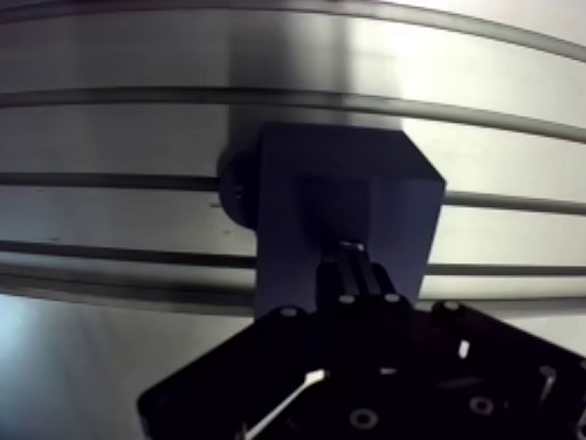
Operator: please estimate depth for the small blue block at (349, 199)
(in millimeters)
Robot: It's roughly 174 mm from the lens.
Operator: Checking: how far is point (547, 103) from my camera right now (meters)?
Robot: It's 0.226 m away.
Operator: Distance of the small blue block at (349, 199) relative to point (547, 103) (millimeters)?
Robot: That's roughly 151 mm.
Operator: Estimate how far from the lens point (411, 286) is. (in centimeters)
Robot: 19.3 cm.
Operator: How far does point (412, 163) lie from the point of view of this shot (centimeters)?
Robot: I'd say 18.8 cm.
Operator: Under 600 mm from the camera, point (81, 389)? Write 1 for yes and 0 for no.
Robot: 1
